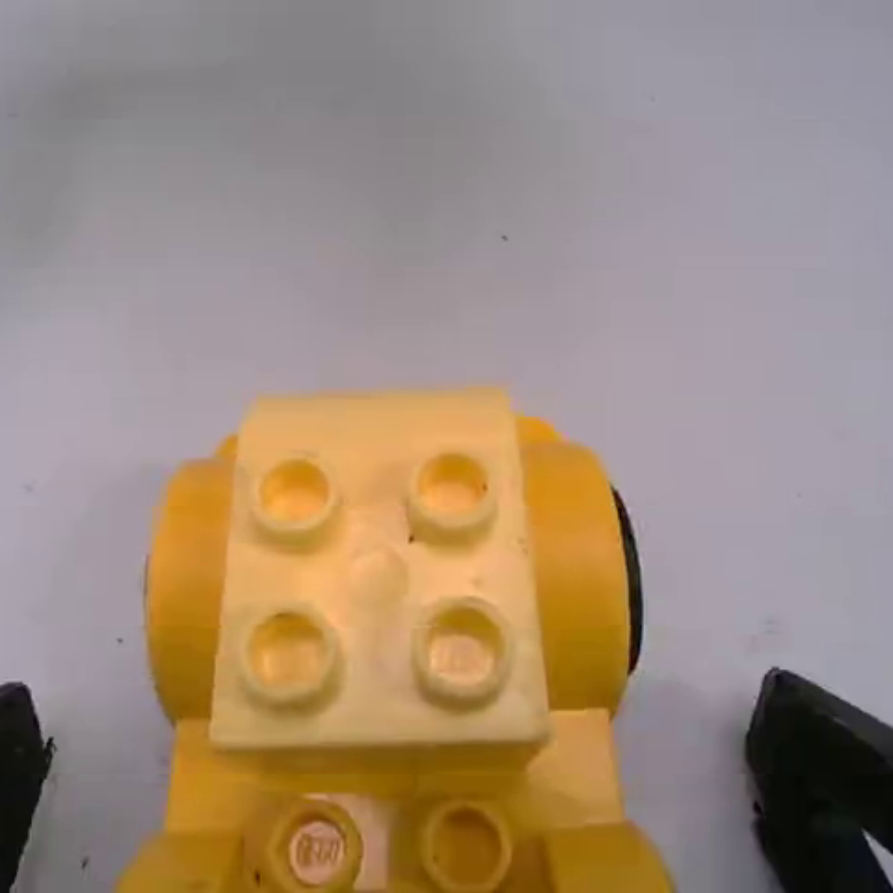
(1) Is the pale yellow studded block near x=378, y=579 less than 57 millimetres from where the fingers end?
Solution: Yes
